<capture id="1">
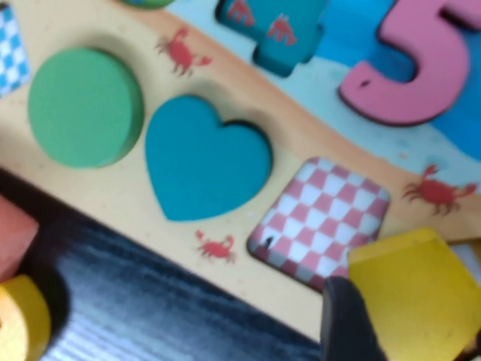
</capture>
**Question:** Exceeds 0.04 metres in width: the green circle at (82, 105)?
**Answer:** No

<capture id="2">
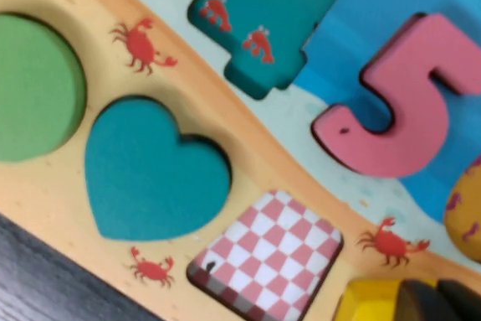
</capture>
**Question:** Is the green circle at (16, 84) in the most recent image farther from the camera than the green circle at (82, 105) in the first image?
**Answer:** Yes

